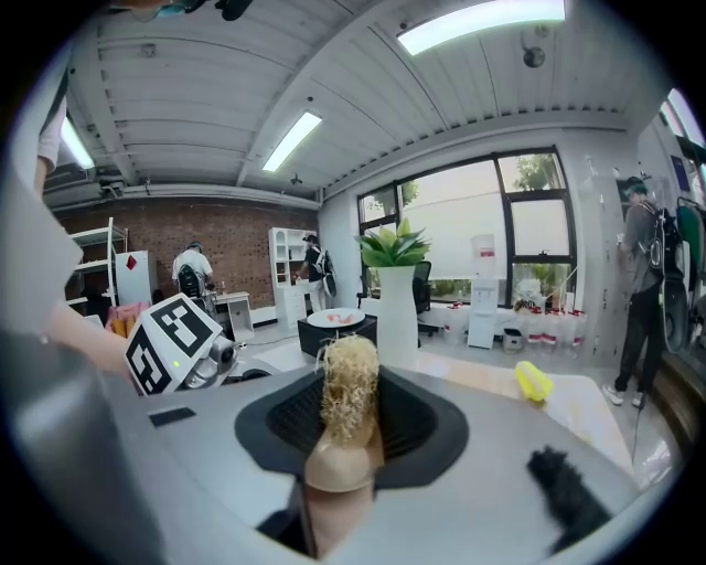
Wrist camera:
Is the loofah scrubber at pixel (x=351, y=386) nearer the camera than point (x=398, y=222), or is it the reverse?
loofah scrubber at pixel (x=351, y=386)
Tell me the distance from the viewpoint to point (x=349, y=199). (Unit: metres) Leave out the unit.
3.28
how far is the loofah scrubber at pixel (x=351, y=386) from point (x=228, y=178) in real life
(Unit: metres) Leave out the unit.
3.87
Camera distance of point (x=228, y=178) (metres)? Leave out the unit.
2.34
